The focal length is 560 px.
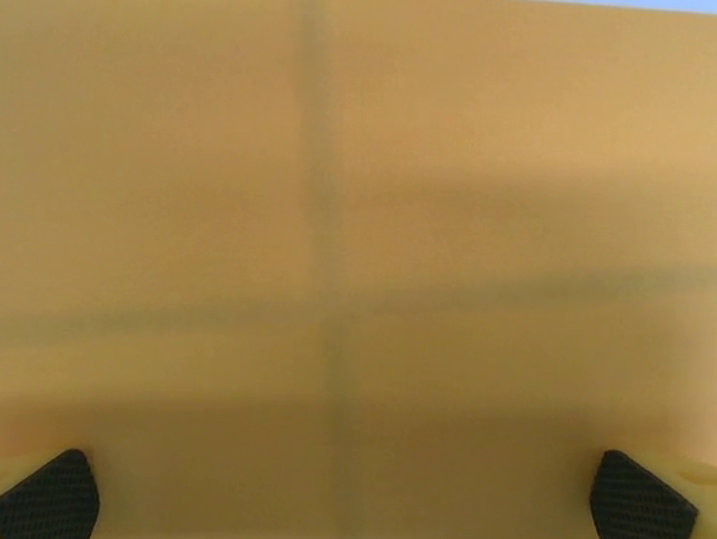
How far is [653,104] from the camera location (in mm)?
86

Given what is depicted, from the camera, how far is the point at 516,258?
0.089 metres

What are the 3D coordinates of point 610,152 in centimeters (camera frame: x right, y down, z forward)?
(3.9, -1.8, 8.6)

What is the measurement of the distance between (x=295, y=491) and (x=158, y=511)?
24mm

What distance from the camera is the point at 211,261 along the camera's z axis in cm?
8.5

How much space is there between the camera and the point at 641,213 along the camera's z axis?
8.9cm

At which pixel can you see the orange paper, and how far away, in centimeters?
(339, 211), 8.5 centimeters

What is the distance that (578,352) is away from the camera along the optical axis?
9.3 cm

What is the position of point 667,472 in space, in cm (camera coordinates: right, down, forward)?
(4.4, 2.9, 8.1)

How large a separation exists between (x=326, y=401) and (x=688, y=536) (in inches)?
2.07

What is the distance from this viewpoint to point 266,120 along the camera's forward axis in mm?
82

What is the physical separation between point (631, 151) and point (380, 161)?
0.127 ft

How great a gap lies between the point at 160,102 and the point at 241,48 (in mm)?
14

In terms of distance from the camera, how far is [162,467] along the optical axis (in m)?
0.091

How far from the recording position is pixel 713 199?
0.292ft
